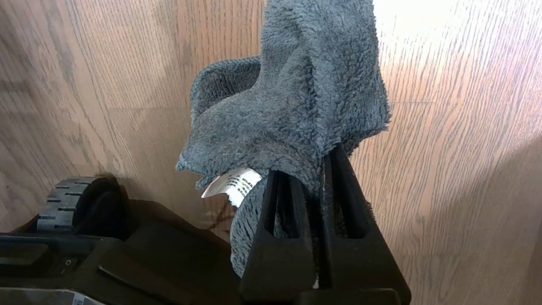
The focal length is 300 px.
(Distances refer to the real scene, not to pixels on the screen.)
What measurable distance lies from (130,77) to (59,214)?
8.59 inches

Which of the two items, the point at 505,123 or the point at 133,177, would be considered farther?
the point at 133,177

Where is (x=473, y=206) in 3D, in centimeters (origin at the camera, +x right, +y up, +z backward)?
(36.6, -9.7, -52.1)

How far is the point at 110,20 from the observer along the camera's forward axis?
1.387 feet

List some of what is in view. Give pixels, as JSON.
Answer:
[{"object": "cloth", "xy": [291, 97]}, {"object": "white label", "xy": [232, 184]}]

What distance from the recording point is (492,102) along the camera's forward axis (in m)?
0.44

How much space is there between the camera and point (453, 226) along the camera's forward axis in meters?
0.54

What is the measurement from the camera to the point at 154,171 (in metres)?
0.53

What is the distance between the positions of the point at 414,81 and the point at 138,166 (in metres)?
0.47

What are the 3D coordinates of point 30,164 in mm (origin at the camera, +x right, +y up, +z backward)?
(-420, -21, -539)

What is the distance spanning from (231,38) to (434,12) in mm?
275

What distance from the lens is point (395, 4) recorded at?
38.6 cm

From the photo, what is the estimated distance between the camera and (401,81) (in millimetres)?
428

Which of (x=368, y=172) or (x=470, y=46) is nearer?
(x=470, y=46)

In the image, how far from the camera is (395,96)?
0.44 metres

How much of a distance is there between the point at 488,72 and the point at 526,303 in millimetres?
546

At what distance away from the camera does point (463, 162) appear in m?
0.48

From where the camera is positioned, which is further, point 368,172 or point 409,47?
point 368,172
